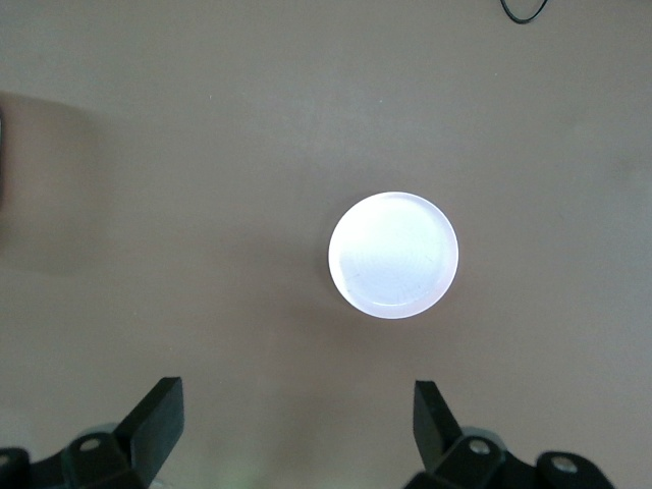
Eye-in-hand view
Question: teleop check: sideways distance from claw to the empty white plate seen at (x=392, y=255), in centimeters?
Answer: Just about 10.8 cm to the right.

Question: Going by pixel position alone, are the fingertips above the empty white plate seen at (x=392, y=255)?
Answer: No.

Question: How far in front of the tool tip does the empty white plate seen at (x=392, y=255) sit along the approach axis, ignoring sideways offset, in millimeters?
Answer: Estimated 412 mm.

